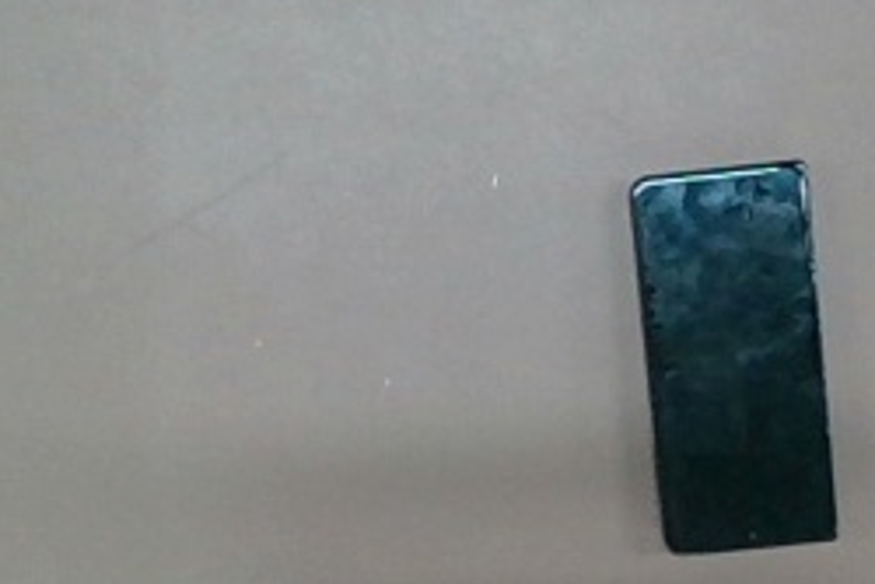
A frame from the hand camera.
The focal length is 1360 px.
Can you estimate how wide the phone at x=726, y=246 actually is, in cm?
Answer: Around 7.0 cm across.
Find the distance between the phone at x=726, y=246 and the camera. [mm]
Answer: Close to 549 mm.
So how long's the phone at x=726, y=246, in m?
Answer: close to 0.157 m
